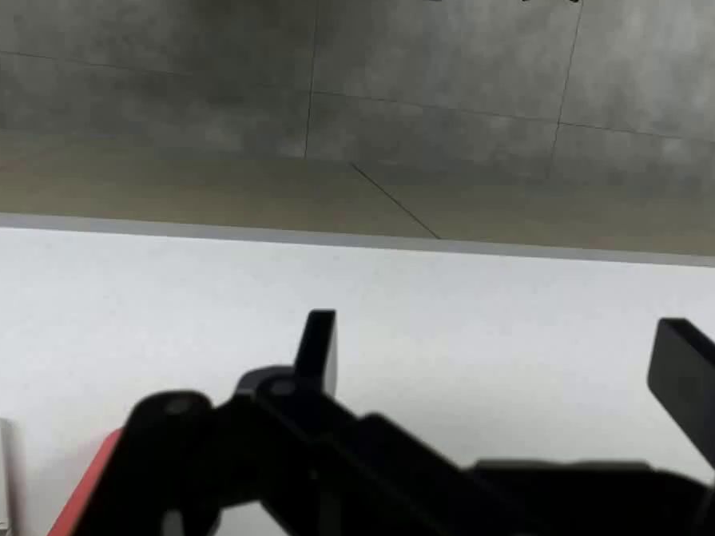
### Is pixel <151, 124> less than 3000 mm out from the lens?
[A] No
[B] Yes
B

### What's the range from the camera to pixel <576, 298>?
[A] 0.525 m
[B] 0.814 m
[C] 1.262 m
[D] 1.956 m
A

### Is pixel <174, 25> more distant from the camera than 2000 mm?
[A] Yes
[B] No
B

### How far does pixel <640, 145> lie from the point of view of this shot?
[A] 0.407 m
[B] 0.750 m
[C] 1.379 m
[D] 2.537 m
C

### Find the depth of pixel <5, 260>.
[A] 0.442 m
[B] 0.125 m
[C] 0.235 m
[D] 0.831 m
A

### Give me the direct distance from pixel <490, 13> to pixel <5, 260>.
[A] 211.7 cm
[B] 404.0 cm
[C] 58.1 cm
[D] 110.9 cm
D

